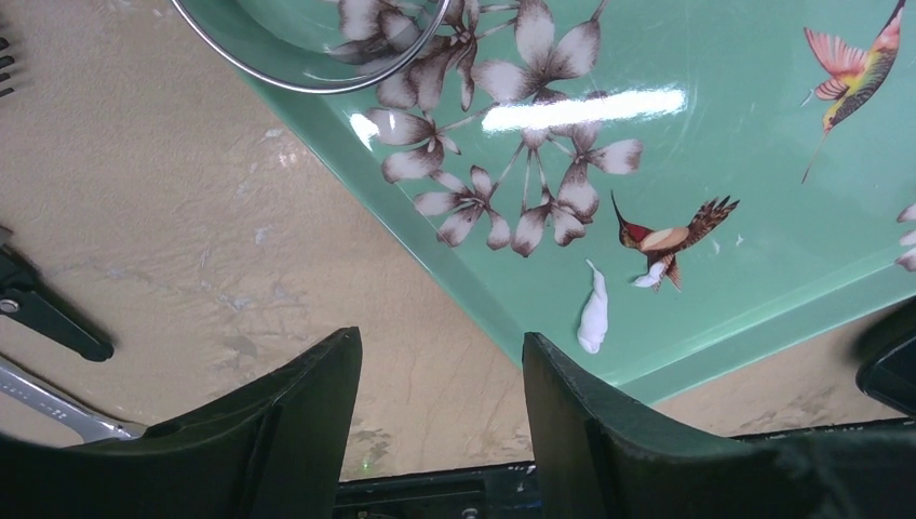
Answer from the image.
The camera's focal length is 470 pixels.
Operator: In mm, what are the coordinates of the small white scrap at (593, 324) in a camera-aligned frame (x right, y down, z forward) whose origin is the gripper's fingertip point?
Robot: (81, 11, 117)
